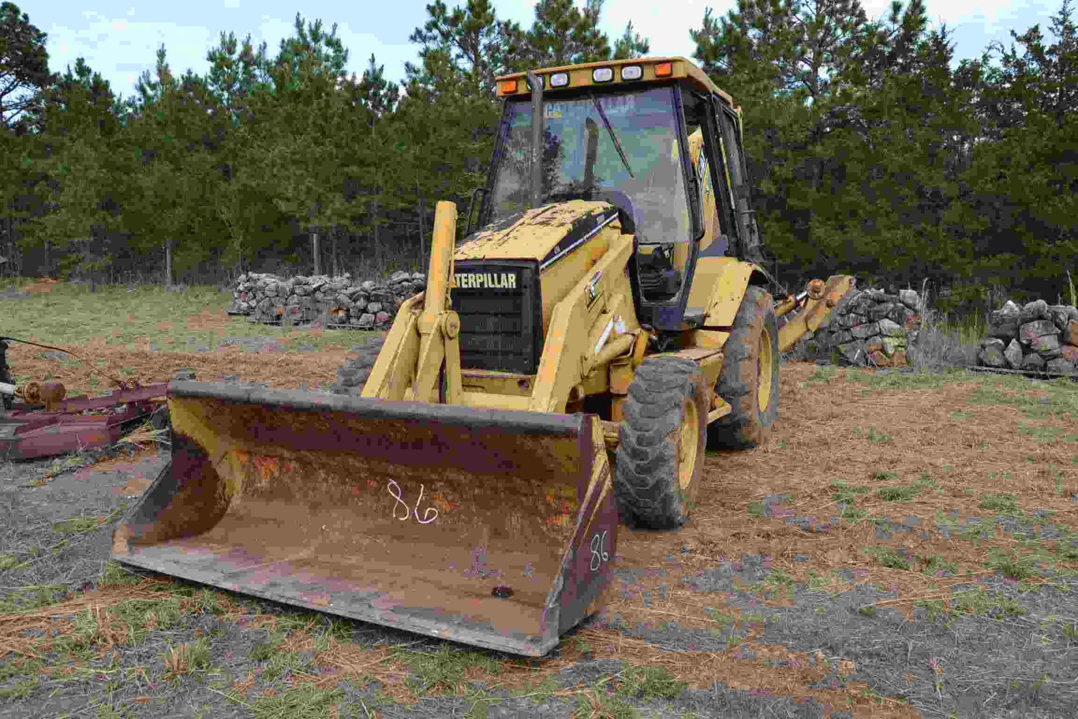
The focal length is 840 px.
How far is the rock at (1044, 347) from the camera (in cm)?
985.9
